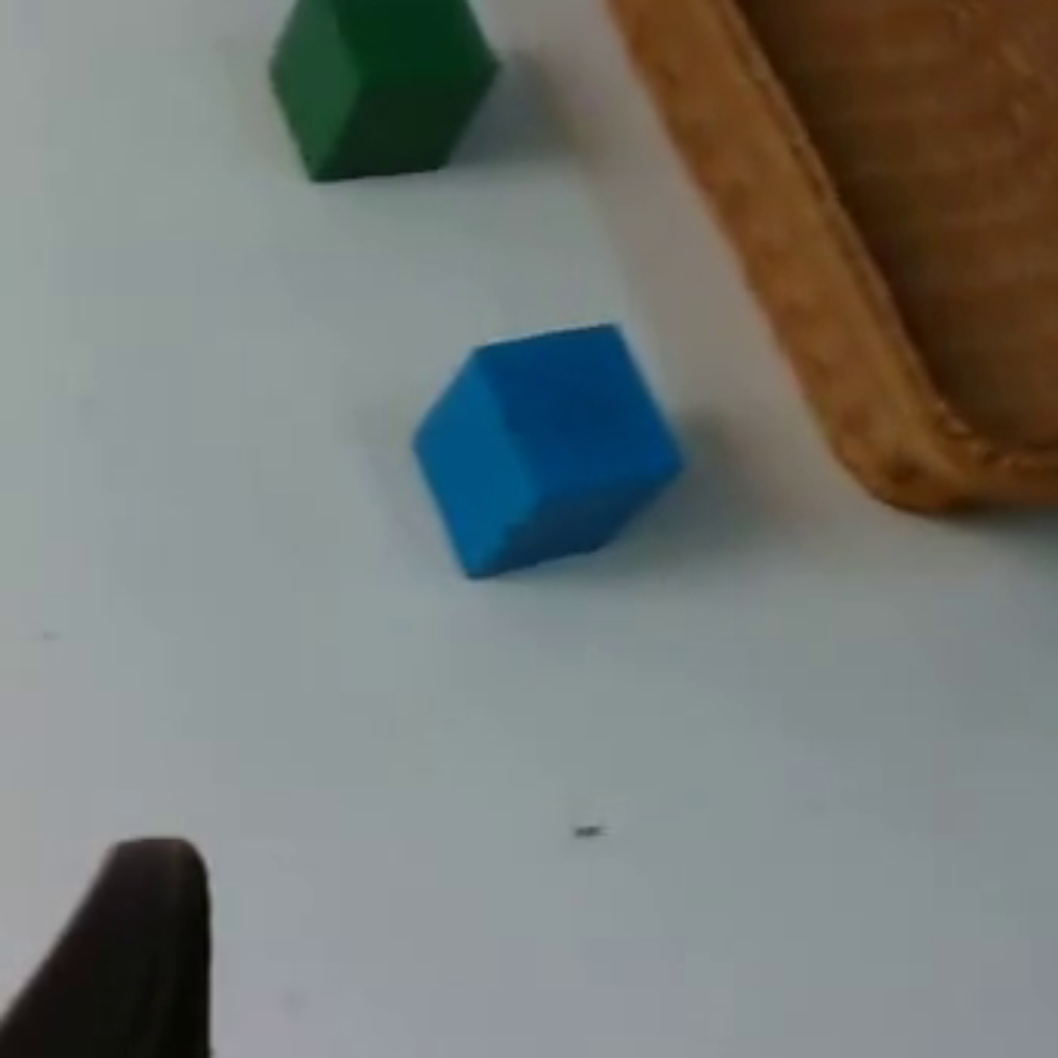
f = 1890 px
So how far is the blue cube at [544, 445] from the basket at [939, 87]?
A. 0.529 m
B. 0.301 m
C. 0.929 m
B

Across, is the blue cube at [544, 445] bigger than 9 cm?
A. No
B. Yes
A

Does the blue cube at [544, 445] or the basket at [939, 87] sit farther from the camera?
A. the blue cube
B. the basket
B

